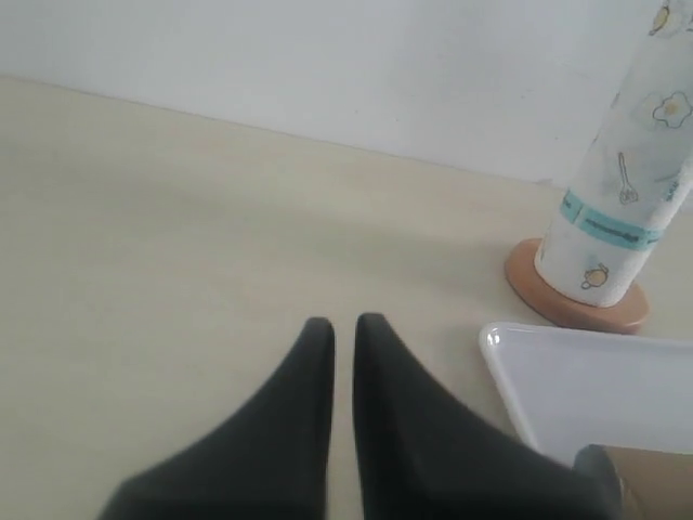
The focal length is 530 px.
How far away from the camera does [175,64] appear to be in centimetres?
62.4

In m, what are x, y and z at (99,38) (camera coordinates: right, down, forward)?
(-0.276, -0.222, 0.607)

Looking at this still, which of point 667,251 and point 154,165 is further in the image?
point 667,251

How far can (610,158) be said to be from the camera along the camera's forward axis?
16.53 inches

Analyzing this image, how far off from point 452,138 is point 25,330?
52.0cm

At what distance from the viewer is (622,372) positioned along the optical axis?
430 mm

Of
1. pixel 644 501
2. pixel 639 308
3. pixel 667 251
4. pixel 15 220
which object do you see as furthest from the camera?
pixel 667 251

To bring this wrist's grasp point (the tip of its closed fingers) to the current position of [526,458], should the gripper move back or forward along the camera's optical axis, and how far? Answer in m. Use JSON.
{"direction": "back", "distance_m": 0.056}

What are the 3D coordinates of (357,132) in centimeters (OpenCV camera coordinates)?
(1.7, -13.1, 67.8)

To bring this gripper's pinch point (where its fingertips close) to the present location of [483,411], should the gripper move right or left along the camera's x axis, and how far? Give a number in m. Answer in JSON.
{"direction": "right", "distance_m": 0.093}

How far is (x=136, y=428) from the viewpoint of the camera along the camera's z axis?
0.967 feet

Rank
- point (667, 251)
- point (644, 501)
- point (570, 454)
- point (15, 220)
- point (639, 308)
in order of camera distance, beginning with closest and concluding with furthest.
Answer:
1. point (644, 501)
2. point (570, 454)
3. point (15, 220)
4. point (639, 308)
5. point (667, 251)

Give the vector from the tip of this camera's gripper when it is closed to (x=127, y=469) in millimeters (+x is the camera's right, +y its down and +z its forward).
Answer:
(-112, 87, 155)

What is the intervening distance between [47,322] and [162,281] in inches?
3.17

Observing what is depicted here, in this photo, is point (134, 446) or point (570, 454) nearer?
point (134, 446)

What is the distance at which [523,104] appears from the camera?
662 mm

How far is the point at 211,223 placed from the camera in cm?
47.5

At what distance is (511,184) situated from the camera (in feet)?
2.320

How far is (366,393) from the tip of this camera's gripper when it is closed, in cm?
2.2

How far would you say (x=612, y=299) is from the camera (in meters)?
0.467

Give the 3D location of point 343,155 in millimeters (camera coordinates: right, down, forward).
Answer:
(-1, -100, 664)

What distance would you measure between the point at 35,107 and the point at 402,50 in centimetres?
41.0

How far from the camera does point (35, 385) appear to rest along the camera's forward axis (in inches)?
11.92

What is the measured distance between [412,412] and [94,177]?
490mm

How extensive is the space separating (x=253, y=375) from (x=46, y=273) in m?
0.167
